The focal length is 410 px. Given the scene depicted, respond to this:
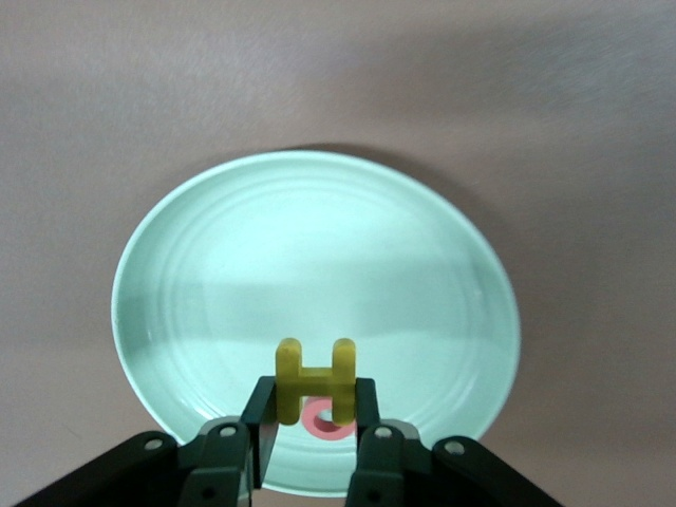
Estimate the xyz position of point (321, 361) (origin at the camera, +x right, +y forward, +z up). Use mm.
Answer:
(-11, 229, -58)

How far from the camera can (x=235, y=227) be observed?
7.86 inches

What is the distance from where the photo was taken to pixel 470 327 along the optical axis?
0.677 feet

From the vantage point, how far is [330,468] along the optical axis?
0.245m

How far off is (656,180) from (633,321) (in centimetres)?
7.4

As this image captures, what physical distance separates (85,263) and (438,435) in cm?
21.7

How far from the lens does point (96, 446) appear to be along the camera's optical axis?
27.7 cm

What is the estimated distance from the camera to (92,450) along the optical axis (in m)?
0.279

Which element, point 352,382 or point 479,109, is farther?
point 479,109

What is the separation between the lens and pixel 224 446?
0.374 ft

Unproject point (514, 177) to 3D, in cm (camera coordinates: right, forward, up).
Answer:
(8.0, 18.7, 3.7)

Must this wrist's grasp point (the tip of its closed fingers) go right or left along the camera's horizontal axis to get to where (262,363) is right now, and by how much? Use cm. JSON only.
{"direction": "left", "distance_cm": 3.5}

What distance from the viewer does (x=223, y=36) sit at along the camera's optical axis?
173 millimetres

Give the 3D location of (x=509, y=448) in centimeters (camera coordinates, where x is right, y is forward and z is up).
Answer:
(10.4, 25.1, -11.7)

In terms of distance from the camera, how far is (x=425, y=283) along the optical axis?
0.669 feet

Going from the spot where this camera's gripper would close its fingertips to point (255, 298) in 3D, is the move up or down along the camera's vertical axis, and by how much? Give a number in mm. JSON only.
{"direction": "up", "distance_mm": 41}

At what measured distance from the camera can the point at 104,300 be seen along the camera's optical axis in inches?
9.05

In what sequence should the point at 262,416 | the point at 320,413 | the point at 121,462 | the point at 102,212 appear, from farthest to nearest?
the point at 320,413, the point at 102,212, the point at 262,416, the point at 121,462

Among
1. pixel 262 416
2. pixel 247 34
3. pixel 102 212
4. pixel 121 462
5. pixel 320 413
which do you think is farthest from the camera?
pixel 320 413

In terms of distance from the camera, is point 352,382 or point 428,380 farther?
point 428,380

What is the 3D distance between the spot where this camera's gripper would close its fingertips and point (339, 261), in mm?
73

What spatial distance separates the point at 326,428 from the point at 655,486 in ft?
0.685

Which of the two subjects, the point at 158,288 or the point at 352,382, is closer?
the point at 352,382

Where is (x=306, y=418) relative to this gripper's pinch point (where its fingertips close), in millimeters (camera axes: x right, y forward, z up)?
(-9, 71, -31)

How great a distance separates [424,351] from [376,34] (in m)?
0.155

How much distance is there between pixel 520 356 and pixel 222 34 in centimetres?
21.7
